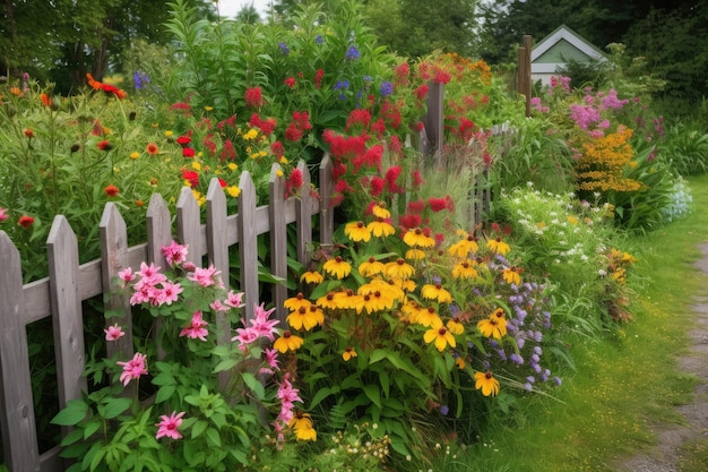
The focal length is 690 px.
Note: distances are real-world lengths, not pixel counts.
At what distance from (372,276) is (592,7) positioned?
29.2m

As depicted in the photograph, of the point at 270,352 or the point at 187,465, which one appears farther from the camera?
the point at 270,352

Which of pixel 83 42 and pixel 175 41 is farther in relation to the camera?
pixel 83 42

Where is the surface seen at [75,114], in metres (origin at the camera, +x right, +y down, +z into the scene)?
(-1.10, -0.48, 2.74)

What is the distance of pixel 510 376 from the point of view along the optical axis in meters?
3.70

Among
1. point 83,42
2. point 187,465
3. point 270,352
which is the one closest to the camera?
point 187,465

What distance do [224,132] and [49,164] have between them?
134cm

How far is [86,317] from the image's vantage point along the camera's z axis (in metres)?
2.47

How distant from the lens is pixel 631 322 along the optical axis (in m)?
5.21

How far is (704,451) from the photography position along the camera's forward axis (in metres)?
3.48

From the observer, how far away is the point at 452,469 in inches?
122

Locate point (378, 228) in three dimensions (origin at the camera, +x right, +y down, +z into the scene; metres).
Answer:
(0.12, -0.04, 3.29)

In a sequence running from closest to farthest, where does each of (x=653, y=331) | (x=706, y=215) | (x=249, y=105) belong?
(x=249, y=105), (x=653, y=331), (x=706, y=215)

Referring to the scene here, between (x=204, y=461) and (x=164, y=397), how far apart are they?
0.78 feet

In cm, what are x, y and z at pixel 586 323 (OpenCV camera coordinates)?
(155, 58, 462)

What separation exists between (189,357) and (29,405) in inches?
21.6

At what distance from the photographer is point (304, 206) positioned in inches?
133

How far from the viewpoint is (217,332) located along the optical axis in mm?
2531

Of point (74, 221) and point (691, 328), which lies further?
point (691, 328)

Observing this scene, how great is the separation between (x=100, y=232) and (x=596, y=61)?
24.1 meters

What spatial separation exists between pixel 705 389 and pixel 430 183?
6.75 ft

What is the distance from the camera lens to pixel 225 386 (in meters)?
2.70

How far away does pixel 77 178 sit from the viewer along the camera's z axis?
2416 mm
